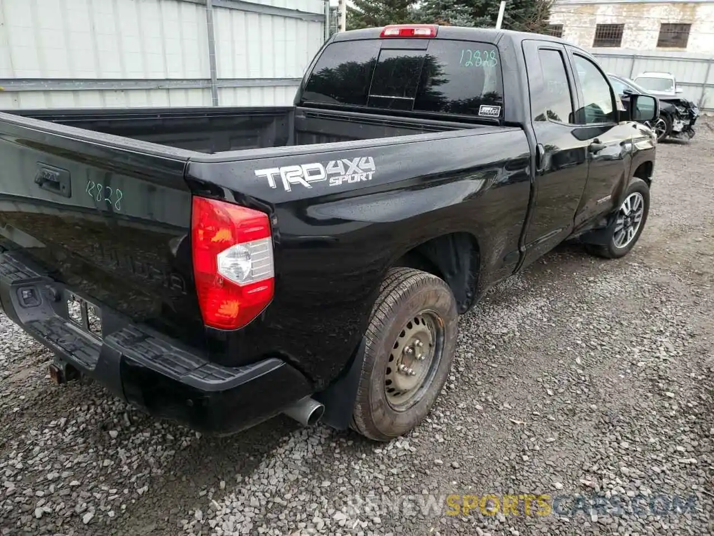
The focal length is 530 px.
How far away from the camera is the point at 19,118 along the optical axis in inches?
90.3

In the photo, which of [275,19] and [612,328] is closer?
[612,328]

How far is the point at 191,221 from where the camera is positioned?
1697 millimetres

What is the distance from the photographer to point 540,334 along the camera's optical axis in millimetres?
3932

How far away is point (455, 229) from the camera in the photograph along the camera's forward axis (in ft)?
8.63

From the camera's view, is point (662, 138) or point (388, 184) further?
point (662, 138)

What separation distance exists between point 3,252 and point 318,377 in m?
1.75

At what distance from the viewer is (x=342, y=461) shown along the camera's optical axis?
2.60 meters

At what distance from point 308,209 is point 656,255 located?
17.0ft

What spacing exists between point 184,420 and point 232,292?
0.51 meters

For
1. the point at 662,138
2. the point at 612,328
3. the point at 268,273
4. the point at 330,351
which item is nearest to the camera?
the point at 268,273

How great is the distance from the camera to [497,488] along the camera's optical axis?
8.10 feet

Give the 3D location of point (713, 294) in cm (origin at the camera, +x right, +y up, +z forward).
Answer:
(324, -24, 480)

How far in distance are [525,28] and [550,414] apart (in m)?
16.3

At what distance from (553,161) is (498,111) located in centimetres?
52

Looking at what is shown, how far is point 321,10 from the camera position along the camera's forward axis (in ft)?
28.7

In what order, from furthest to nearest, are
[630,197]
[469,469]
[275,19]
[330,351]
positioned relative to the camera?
[275,19] → [630,197] → [469,469] → [330,351]

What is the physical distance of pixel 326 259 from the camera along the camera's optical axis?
195cm

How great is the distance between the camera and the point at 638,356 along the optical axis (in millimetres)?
3678

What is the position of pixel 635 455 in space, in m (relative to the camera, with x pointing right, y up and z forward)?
(1.43, -0.96, 2.72)

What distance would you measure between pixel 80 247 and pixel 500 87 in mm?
2407

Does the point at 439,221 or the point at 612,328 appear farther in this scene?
the point at 612,328

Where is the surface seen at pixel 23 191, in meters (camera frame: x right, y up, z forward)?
(-1.44, 0.33, 2.28)
